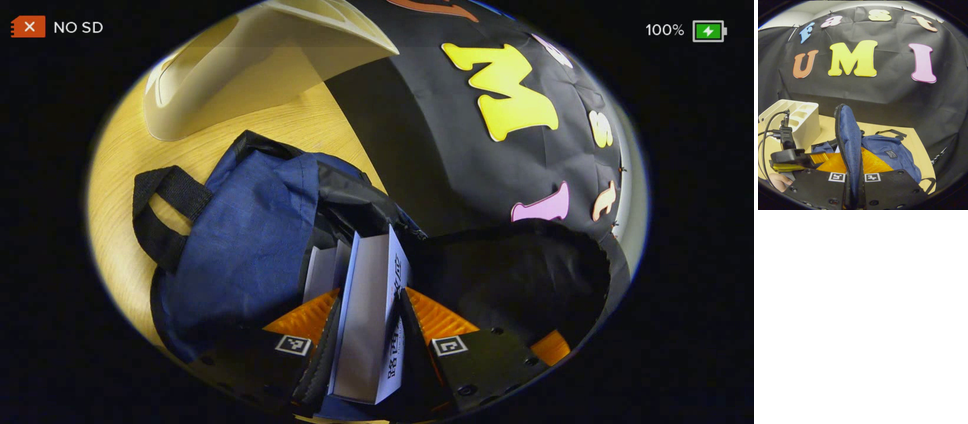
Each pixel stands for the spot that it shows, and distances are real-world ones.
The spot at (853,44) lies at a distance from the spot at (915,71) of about 17.0 inches.
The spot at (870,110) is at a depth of 24.1 inches.
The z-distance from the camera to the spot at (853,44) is 20.5 inches.
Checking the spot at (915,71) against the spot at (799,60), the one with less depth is the spot at (915,71).
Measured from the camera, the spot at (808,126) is 14.0 inches away.
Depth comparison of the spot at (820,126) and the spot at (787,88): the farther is the spot at (787,88).
